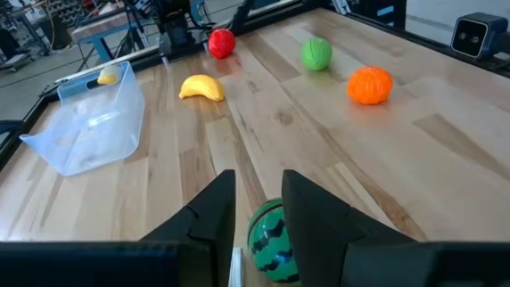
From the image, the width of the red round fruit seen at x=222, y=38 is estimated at 6 cm.
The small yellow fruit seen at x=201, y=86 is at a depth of 50 cm.
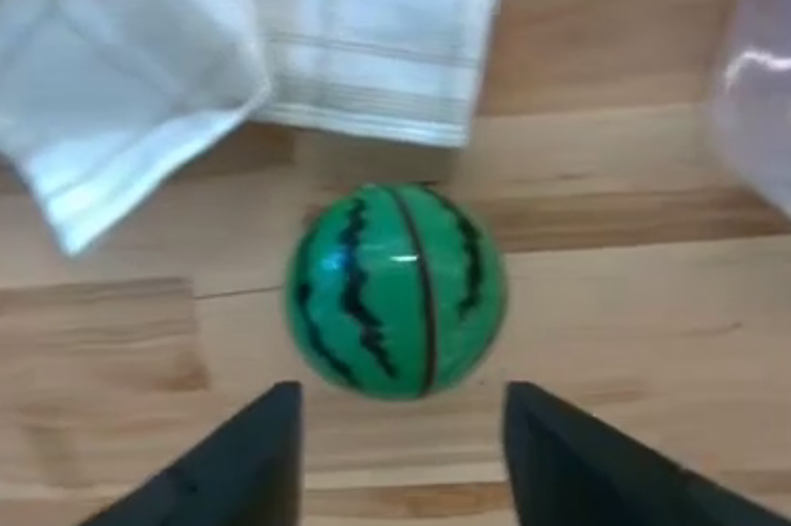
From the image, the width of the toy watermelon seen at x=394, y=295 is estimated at 6 cm.
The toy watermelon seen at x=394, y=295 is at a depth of 17 cm.
